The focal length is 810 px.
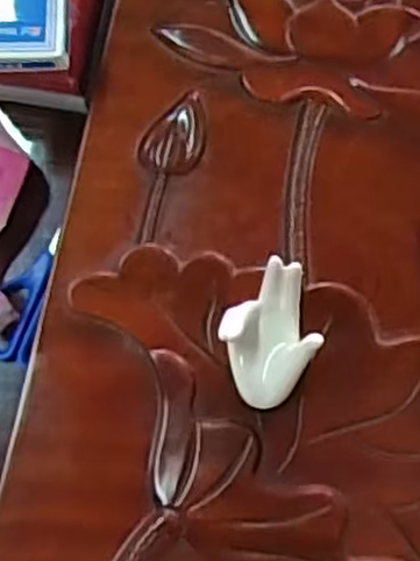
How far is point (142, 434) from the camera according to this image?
46.1cm

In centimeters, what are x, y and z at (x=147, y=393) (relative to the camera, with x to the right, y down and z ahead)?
(-3.5, 6.4, 46.6)

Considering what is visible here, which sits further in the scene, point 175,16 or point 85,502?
point 175,16

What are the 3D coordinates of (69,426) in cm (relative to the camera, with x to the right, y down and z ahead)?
(-7.8, 8.1, 46.3)

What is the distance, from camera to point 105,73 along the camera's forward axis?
50.6 cm

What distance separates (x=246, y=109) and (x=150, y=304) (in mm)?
133

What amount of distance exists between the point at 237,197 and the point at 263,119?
52 mm

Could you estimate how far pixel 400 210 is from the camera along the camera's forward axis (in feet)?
1.572

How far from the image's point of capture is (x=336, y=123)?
48.5cm

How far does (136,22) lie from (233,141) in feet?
0.331

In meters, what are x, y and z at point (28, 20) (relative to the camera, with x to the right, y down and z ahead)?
(-0.103, -0.148, 0.456)

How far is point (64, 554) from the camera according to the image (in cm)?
45.2

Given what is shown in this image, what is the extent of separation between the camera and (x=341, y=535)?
17.57 inches

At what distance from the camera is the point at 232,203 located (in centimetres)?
48.5

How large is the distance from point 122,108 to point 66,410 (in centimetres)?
18.3

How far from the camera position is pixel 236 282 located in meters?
0.472

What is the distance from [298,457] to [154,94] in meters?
0.234

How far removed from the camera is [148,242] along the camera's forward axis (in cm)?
48.2

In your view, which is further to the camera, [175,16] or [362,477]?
[175,16]

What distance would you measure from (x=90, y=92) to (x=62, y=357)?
0.553 ft
